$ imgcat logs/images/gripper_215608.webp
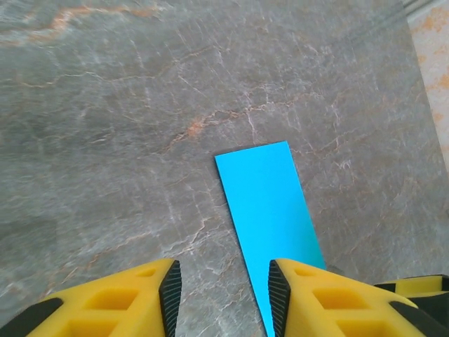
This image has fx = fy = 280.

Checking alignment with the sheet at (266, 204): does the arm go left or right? right
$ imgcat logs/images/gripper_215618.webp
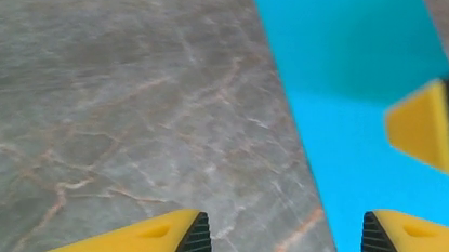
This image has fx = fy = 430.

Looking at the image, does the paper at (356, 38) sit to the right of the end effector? yep
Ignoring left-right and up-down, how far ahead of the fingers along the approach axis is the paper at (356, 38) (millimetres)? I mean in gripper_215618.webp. 192mm
